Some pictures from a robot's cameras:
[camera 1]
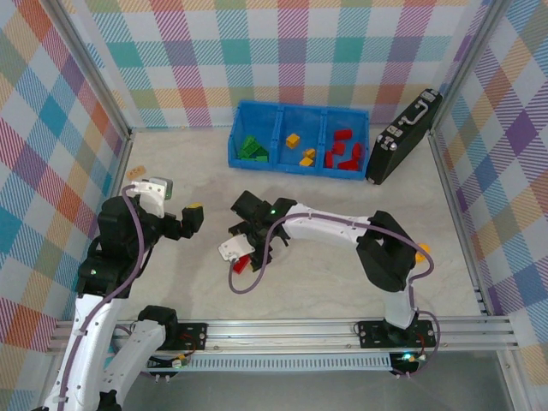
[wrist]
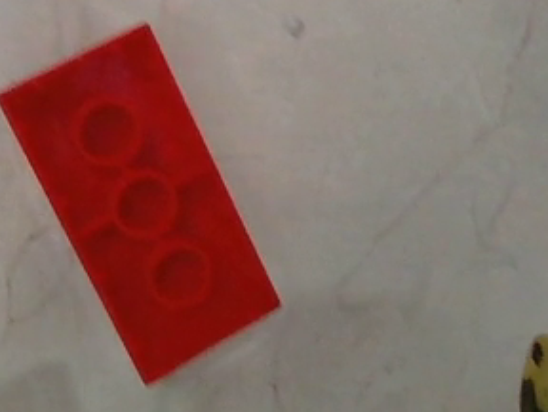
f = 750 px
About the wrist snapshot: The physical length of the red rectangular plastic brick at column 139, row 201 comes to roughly 2.5 inches.
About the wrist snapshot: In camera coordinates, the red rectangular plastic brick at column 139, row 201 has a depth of 5.6 inches.
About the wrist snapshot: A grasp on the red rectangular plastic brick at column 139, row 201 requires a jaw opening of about 1.2 inches.
